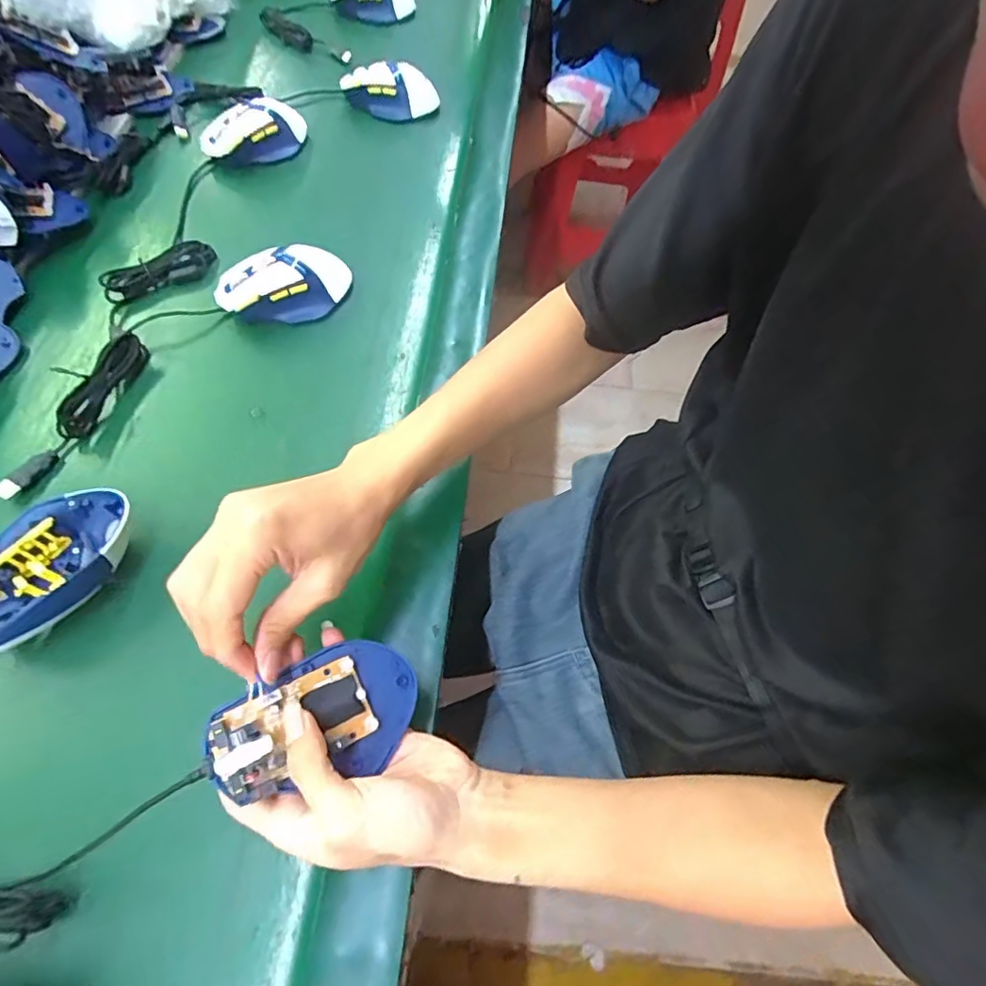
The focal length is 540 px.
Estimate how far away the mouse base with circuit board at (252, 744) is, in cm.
30.3
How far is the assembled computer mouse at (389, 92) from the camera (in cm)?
67.1
